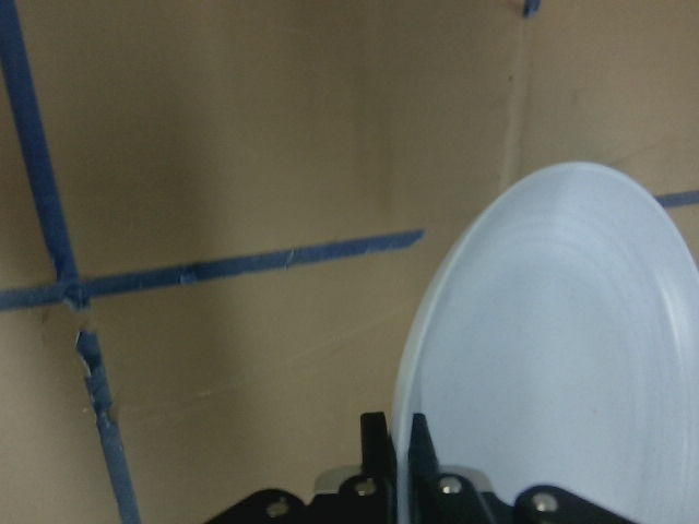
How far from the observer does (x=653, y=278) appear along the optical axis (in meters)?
0.208

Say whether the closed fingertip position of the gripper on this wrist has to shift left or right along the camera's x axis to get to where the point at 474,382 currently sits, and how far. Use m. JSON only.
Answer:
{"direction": "right", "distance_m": 0.031}

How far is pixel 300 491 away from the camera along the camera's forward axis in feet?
1.083

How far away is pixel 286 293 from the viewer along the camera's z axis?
10.90 inches

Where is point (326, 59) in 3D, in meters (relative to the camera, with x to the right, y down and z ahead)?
(-0.013, -0.098, 0.242)

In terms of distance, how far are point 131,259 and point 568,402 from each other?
0.205m

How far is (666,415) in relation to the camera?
219mm

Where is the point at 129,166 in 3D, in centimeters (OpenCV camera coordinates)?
(-10.1, -4.4, 22.9)

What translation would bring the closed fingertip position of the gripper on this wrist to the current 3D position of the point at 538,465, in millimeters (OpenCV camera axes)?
(61, 22, 40)

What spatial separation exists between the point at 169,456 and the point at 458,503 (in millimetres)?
229

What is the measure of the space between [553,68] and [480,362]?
0.189 meters

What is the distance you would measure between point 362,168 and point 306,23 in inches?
2.91

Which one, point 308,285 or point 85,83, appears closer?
point 85,83

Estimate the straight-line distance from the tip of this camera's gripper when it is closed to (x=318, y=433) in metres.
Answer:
0.169

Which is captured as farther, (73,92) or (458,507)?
(73,92)

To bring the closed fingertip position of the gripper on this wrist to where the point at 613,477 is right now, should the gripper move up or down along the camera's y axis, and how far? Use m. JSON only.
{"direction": "down", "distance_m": 0.033}

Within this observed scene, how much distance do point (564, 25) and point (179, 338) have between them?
268mm

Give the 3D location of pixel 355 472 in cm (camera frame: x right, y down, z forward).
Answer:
(0.1, 5.1, 12.3)

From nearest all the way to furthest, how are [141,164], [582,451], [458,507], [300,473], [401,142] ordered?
[458,507] < [582,451] < [141,164] < [401,142] < [300,473]

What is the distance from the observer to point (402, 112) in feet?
0.862

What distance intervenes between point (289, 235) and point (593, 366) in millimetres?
155

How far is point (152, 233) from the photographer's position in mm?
243

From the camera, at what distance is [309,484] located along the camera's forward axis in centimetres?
33.1

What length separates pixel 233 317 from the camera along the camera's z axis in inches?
10.70

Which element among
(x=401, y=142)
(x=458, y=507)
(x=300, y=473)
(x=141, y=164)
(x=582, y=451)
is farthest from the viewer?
(x=300, y=473)

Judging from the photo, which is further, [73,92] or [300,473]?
[300,473]

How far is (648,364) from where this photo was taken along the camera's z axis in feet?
0.711
